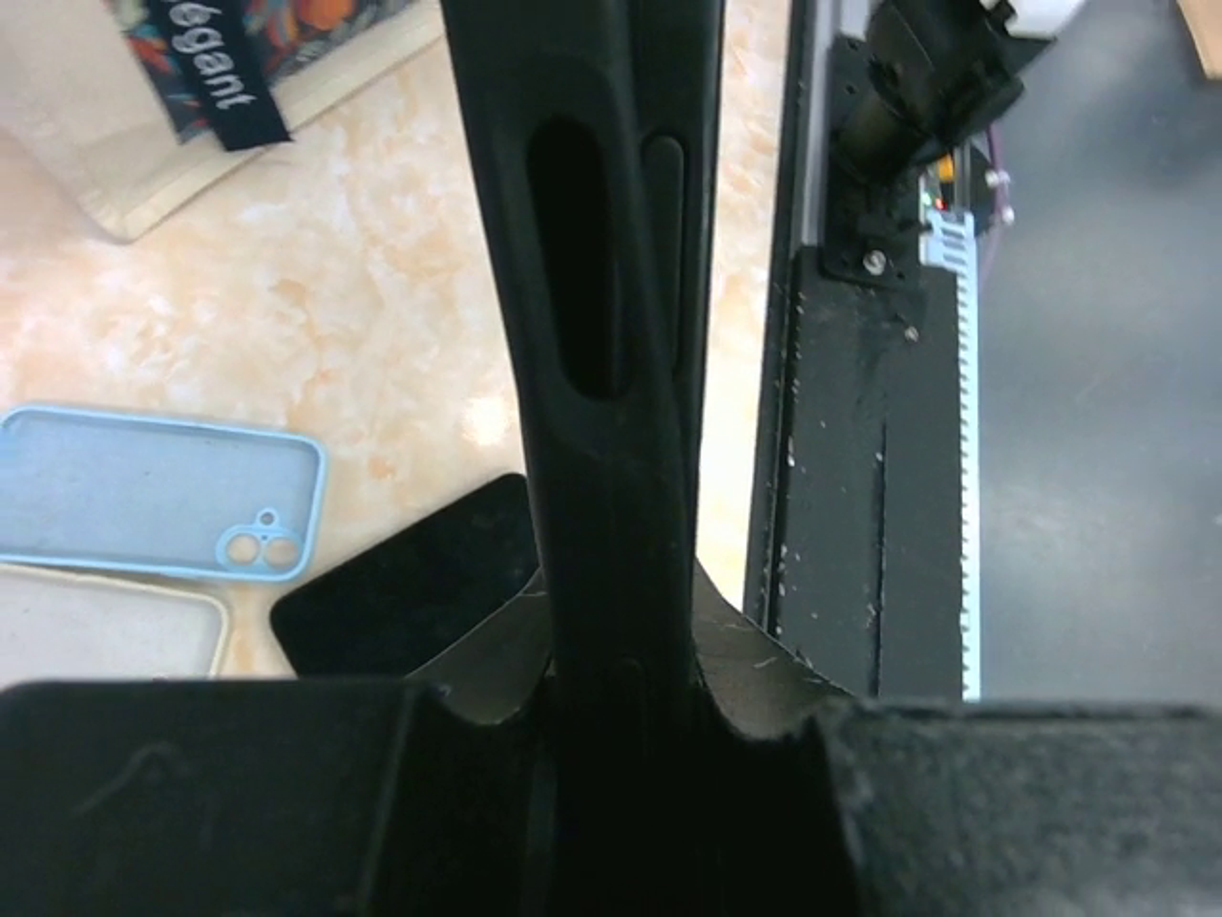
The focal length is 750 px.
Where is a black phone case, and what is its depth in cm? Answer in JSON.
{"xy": [396, 602], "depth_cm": 37.4}
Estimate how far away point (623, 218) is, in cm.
5.1
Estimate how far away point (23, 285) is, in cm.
38.1
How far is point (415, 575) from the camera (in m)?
0.380
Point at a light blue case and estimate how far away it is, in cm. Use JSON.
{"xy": [104, 491], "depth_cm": 36.1}
